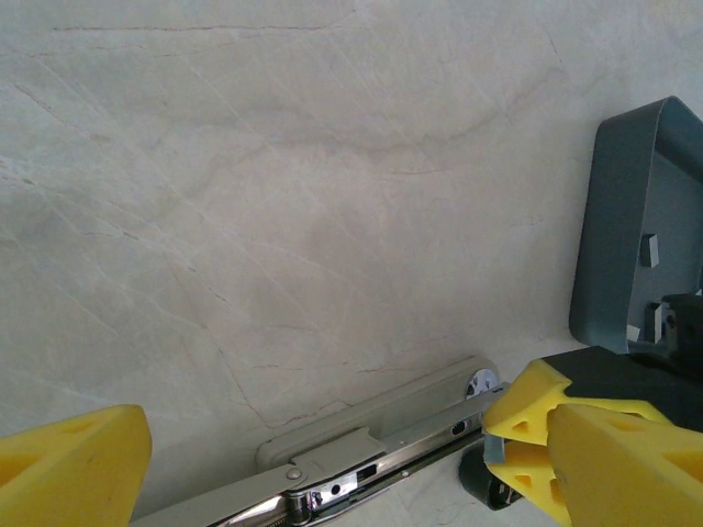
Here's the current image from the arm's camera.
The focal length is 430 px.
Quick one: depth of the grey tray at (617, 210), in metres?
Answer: 0.292 m
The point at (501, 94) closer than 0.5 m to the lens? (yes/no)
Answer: yes
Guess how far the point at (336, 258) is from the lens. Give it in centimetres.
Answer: 19.5 cm
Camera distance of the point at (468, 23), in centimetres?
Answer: 23.1 cm
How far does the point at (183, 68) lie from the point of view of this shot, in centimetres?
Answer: 15.2 cm
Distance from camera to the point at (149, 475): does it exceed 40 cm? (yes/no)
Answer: no
